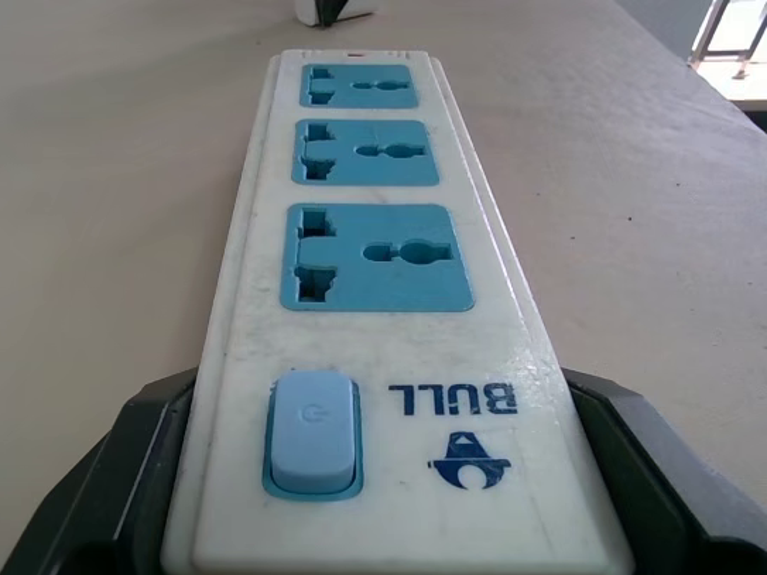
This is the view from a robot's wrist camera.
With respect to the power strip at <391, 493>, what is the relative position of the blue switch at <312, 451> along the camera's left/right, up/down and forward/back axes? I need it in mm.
left 10, up 5, forward 0
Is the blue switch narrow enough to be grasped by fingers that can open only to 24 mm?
yes
